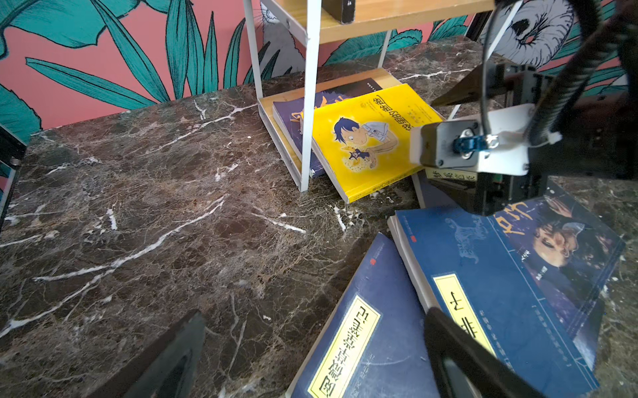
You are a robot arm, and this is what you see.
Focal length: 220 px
Input: As a diptych made by cutting this image in two, which panel omits the labelled navy book @ (470, 277), left or right?
A: right
B: left
Output: B
Input: To approach the bright yellow book @ (362, 127) from the side away from the labelled navy book @ (470, 277), do I come in from the left or right, in the camera view?
A: right
B: left
Output: B
